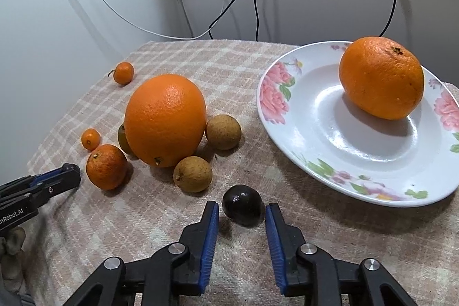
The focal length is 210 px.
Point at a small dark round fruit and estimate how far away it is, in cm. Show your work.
Location: (242, 205)
Edge pixels: (234, 223), (252, 188)
Apparent size = sqrt((252 - 234)^2 + (223 - 188)^2) = 39 px
Real size: about 2.3 cm
Depth = focal length * real size / apparent size = 210 * 2.3 / 39 = 12.4 cm
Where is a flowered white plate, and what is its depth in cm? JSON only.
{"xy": [359, 157], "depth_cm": 13.4}
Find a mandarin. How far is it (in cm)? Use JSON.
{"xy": [106, 166], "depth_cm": 14.7}
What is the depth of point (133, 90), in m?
0.272
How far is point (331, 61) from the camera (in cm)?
18.2
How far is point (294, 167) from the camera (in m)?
0.147
